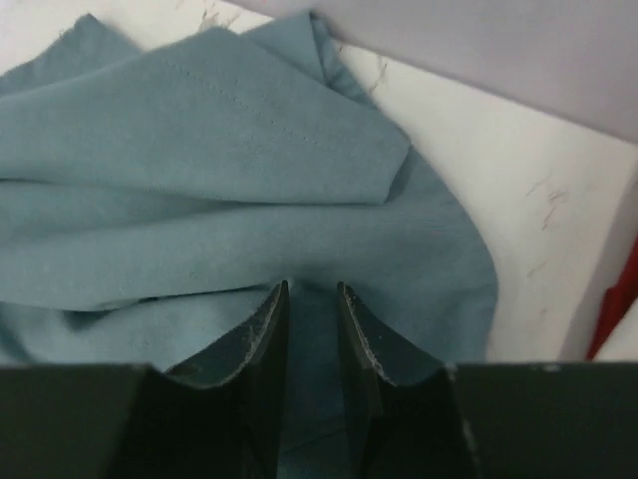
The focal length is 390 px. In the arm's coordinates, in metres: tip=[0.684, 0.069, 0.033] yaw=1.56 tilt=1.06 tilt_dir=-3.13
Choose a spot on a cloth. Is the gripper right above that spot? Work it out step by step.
Cloth: at (202, 170)
Going straight down, the gripper lands at: (312, 295)
Offset right in the picture ≈ -0.042 m
Offset up in the picture ≈ 0.048 m
Picture right, in the arm's axes = (cos(yaw), sin(yaw)) = (cos(1.56), sin(1.56)) = (0.011, 1.000)
Picture up, in the arm's axes = (-sin(yaw), cos(yaw)) = (-1.000, 0.011)
Move = offset right · picture right + offset up · picture up = -0.042 · (0.011, 1.000) + 0.048 · (-1.000, 0.011) = (-0.048, -0.041) m
New position = tip + move = (0.684, 0.069) + (-0.048, -0.041) = (0.636, 0.028) m
Length of the move = √((-0.048)² + (-0.041)²) = 0.063 m
Lined up (within 0.02 m)? 0.063 ≥ 0.02, so no
